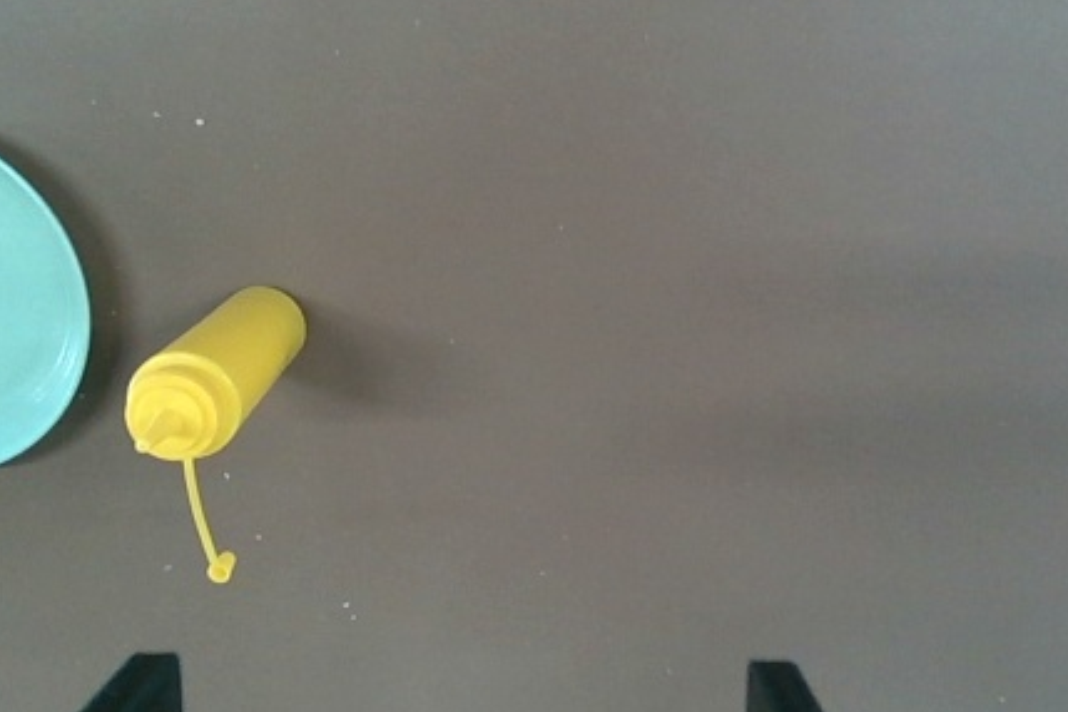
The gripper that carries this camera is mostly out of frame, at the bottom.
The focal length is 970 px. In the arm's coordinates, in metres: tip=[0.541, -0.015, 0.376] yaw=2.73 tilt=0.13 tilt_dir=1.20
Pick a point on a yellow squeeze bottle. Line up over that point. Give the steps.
Yellow squeeze bottle: pixel (220, 369)
Spot straight below the gripper: (506, 272)
Offset right in the picture ≈ -0.120 m
Offset up in the picture ≈ -0.016 m
Picture right, in the arm's axes = (cos(yaw), sin(yaw)) = (cos(2.73), sin(2.73)) = (-0.916, 0.400)
Picture up, in the arm's axes = (-sin(yaw), cos(yaw)) = (-0.400, -0.916)
Move = offset right · picture right + offset up · picture up = -0.120 · (-0.916, 0.400) + (-0.016) · (-0.400, -0.916) = (0.116, -0.033) m
New position = tip + move = (0.541, -0.015) + (0.116, -0.033) = (0.657, -0.048) m
Length of the move = √(0.116² + (-0.033)²) = 0.121 m
Lined up already (within 0.02 m)? 0.121 ≥ 0.02, so no
